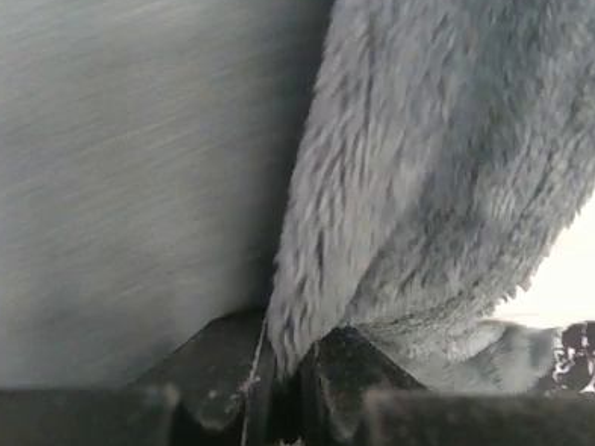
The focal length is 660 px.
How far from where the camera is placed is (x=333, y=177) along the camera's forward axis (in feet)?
0.327

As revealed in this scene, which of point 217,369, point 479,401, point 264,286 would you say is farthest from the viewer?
point 264,286

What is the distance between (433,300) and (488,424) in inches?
3.62

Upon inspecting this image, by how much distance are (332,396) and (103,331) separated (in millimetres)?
61

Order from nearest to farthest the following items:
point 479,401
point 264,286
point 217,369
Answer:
point 479,401 < point 217,369 < point 264,286

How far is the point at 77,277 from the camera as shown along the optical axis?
12.1 centimetres

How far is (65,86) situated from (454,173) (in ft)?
0.231

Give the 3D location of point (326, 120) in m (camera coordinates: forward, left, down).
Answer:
(0.098, -0.004, -0.016)

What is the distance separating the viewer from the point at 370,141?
10.2 centimetres

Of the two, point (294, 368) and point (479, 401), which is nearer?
point (479, 401)

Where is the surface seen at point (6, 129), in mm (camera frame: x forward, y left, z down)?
(118, 53, -17)

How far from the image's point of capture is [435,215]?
116 millimetres

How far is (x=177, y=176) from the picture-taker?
4.21 inches

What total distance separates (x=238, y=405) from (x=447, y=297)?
0.205ft

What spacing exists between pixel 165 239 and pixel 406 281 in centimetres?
4.4

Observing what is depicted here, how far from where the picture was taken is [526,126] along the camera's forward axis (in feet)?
0.378

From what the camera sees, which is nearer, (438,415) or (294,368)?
(438,415)

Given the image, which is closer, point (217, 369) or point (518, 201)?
point (217, 369)

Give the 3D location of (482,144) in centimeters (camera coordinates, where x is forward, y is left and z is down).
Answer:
(11.5, -3.2, -1.4)

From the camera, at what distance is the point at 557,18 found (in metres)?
0.110

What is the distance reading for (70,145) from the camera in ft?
0.387

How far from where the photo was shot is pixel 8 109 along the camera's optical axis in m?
0.117
